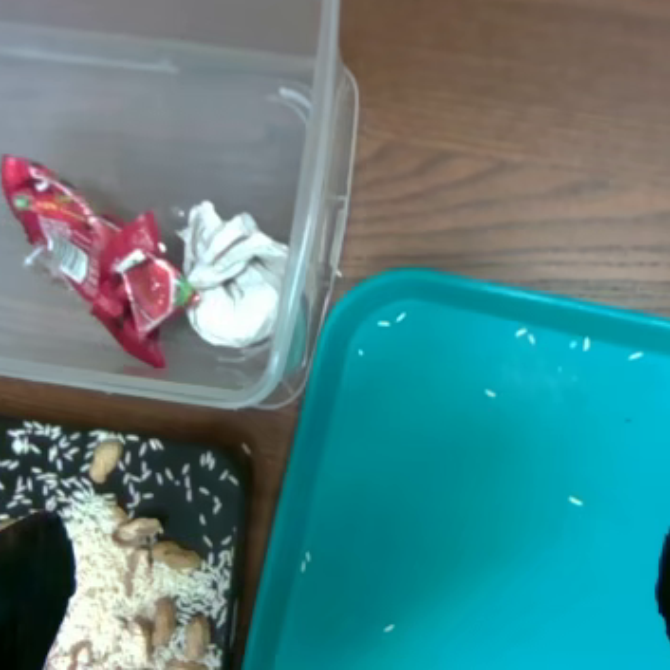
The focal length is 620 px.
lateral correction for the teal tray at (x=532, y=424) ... right
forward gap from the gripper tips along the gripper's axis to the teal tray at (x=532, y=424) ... 19.0 cm
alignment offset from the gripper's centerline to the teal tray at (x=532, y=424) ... 8.4 cm to the right, 10.9 cm down
